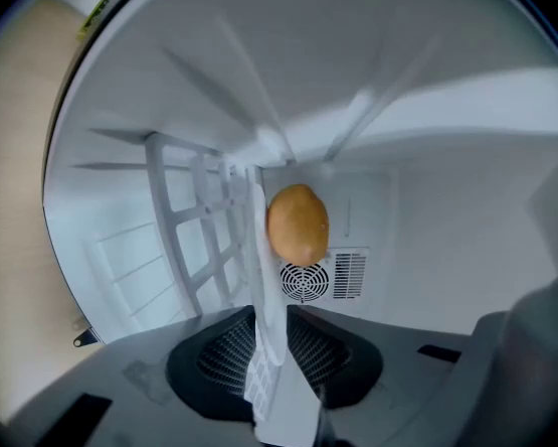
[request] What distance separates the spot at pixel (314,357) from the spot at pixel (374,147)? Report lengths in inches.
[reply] Roughly 5.5in.
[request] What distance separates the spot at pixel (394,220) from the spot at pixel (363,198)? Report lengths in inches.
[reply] Roughly 2.2in.
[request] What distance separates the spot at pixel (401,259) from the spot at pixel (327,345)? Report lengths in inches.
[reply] Roughly 7.7in.
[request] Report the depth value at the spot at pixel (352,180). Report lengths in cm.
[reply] Roughly 18.6cm.
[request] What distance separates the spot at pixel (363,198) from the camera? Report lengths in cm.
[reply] Roughly 18.9cm.
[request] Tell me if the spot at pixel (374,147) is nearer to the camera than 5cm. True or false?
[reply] False.
